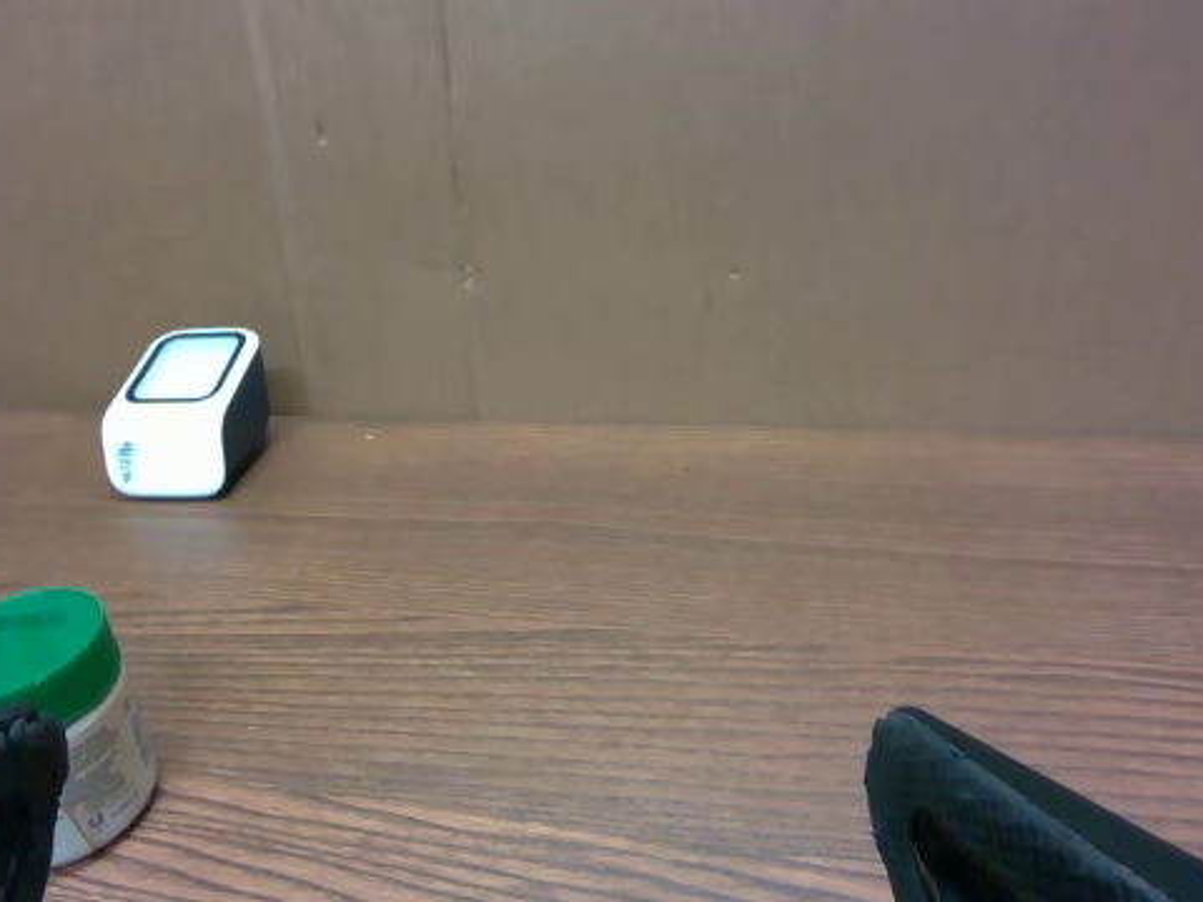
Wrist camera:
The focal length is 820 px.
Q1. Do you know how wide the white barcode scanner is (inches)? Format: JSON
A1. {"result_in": 4.4}

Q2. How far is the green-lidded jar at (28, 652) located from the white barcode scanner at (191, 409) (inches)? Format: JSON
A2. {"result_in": 11.3}

